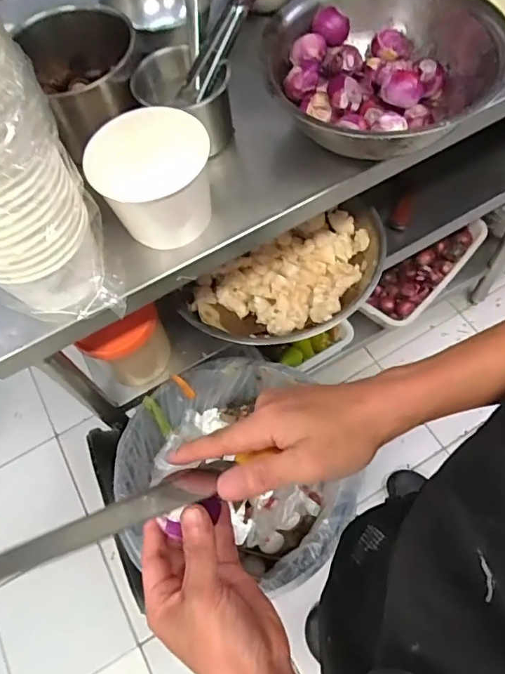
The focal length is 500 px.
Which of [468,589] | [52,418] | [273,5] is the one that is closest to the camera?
[468,589]

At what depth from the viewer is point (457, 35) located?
2.131 feet

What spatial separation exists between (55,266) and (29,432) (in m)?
1.046

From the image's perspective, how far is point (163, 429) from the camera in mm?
886

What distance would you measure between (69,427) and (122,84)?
3.350 ft

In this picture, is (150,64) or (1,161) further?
(150,64)

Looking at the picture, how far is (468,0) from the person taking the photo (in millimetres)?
631

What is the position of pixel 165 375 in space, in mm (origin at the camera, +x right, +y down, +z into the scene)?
(-155, 71, 899)

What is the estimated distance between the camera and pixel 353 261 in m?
0.907

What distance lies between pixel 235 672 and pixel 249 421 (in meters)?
0.153

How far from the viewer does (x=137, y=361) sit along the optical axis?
0.873 m

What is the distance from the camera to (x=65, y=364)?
719 mm

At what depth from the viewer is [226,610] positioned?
0.316 meters

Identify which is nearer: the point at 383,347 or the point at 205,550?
the point at 205,550

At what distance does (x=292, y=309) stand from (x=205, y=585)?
60.2 centimetres

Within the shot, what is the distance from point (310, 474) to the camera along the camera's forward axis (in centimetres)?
31.2

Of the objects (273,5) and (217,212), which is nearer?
(217,212)

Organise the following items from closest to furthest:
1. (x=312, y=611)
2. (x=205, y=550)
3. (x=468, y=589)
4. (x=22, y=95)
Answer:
(x=468, y=589)
(x=205, y=550)
(x=22, y=95)
(x=312, y=611)

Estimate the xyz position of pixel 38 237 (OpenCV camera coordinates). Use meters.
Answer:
(-0.199, -0.092, 0.473)

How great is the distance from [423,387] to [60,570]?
4.065ft

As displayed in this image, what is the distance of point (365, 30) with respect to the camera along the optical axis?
0.692 m

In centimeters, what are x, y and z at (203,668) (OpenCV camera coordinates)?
(-3.1, 21.2, 31.5)

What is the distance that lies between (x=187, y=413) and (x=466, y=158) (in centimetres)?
77.8
